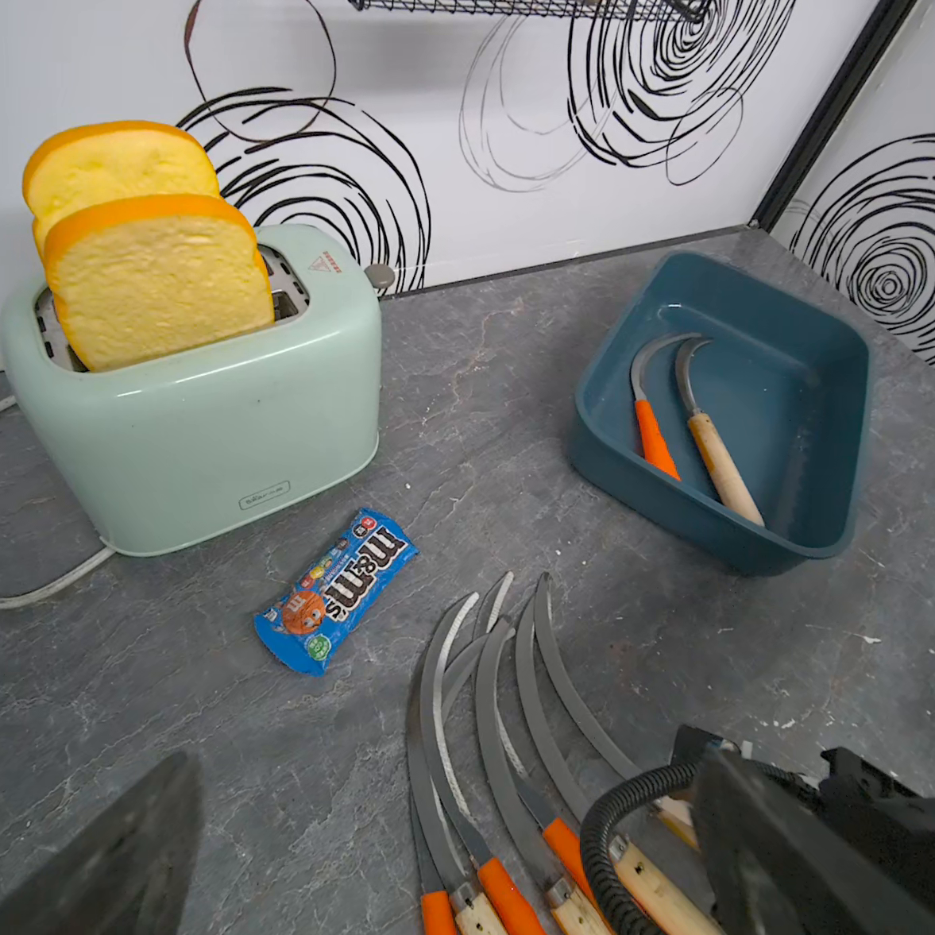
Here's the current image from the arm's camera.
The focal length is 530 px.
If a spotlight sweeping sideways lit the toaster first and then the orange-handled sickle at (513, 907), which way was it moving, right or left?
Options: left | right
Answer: right
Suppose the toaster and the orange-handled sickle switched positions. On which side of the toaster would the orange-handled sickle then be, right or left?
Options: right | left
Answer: left
